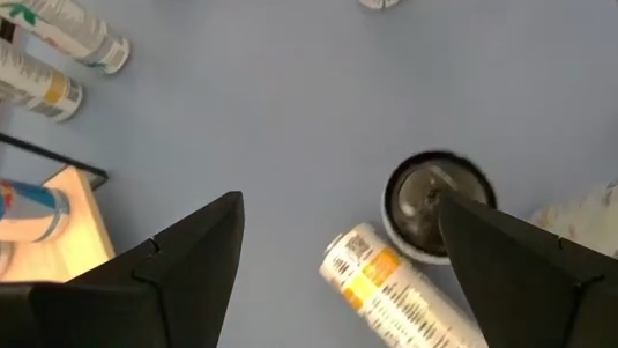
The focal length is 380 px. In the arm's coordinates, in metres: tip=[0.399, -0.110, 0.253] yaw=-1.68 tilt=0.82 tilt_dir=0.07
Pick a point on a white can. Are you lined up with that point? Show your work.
White can: at (408, 311)
Going straight down, the gripper lands at: (373, 280)
Offset right in the picture ≈ 0.022 m
Offset up in the picture ≈ -0.022 m
Picture right, in the arm's axes = (cos(yaw), sin(yaw)) = (cos(-1.68), sin(-1.68)) = (-0.109, -0.994)
Picture up, in the arm's axes = (-sin(yaw), cos(yaw)) = (0.994, -0.109)
Move = offset right * picture right + offset up * picture up = 0.022 * (-0.109, -0.994) + (-0.022) * (0.994, -0.109) = (-0.024, -0.019) m
Target = tip + move = (0.399, -0.110) + (-0.024, -0.019) = (0.375, -0.129) m
Distance to move = sqrt((-0.024)^2 + (-0.019)^2) = 0.031 m
Lined up (within 0.02 m)? 0.031 >= 0.02, so no
